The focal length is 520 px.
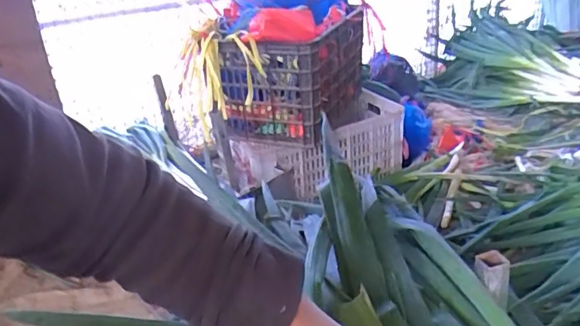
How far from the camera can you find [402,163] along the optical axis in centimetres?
164.3

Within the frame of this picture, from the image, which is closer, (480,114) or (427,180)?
(427,180)

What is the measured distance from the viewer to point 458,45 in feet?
8.340

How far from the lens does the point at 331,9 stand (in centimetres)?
145.7

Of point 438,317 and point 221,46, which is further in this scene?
point 221,46

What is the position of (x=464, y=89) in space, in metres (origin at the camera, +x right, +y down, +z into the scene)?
(0.806, -0.340, 2.427)

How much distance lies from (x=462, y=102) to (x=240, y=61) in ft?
4.347

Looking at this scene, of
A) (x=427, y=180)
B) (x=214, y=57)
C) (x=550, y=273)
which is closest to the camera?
(x=550, y=273)

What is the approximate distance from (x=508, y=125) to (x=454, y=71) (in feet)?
1.473

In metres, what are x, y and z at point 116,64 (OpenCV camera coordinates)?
(-0.612, -0.347, 1.847)

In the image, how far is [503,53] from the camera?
2346 mm

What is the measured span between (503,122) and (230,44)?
136.1 cm

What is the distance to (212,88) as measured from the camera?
1.340 meters

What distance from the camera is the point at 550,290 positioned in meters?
1.139

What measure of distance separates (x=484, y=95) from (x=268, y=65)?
1.346 meters

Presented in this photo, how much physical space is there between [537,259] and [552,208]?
0.668 feet

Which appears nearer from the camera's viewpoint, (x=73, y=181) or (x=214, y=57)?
(x=73, y=181)

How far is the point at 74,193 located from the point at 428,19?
2.447m

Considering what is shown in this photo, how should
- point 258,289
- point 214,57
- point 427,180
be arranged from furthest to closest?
point 427,180 > point 214,57 > point 258,289

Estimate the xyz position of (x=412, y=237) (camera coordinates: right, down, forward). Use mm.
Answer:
(145, 88, 620)

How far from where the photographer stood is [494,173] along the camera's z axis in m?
1.653

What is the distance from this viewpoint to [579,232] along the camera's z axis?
1.266m

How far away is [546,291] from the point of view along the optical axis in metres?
1.148
